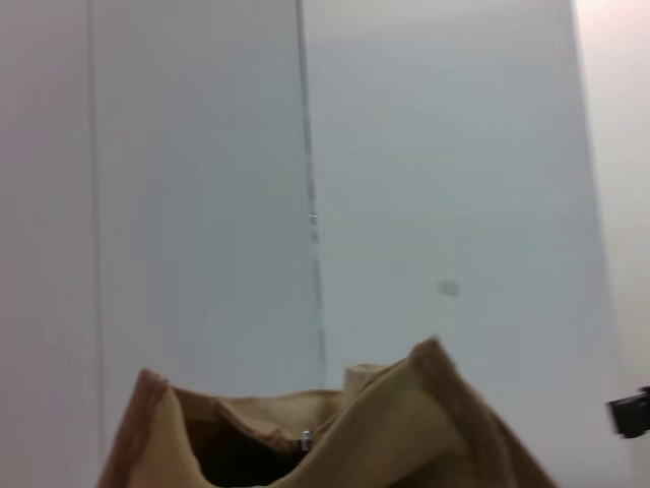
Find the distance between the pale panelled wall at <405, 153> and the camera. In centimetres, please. About 98.6 centimetres.
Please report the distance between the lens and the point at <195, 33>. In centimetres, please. 82.0 centimetres from the camera.
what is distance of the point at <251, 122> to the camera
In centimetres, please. I'd say 88.2 centimetres.
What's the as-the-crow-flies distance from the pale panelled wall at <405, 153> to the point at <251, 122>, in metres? Roughly 0.258 metres.
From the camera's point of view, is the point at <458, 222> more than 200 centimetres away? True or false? false
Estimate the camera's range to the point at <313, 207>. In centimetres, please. Its depth is about 93.2 centimetres.
